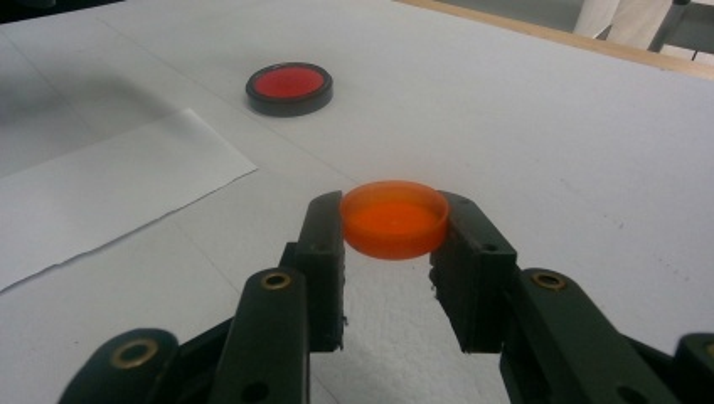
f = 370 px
The black-rimmed red disc at pixel <288, 88> and the spot at <521, 64> are 21 centimeters apart.
Measured from the camera, the spot at <41, 263> is 18 centimeters away.
The distance from the camera to the black-rimmed red disc at pixel <288, 88> is 28 centimeters.
The spot at <32, 162> lies at roughly 24 centimeters from the camera.
From where the picture was taken, the spot at <467, 100> is about 29 centimeters away.
The distance from the spot at <421, 292> to the spot at <314, 248> is 10 centimeters.
Of the spot at <314, 248> and the spot at <521, 64>, the more distant from the viewpoint is the spot at <521, 64>.
